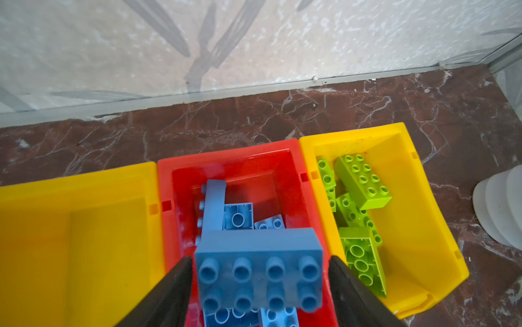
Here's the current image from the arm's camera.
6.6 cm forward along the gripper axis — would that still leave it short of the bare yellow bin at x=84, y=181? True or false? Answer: False.
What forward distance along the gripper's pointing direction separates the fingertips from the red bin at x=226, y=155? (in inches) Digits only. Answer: 3.0
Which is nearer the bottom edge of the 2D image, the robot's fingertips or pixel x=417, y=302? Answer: Pixel x=417, y=302.
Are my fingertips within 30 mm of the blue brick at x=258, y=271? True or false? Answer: True.
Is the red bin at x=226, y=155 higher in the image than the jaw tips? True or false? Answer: True.
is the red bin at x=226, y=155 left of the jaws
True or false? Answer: True.
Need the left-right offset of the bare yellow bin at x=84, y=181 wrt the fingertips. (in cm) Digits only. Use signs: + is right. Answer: -12.7
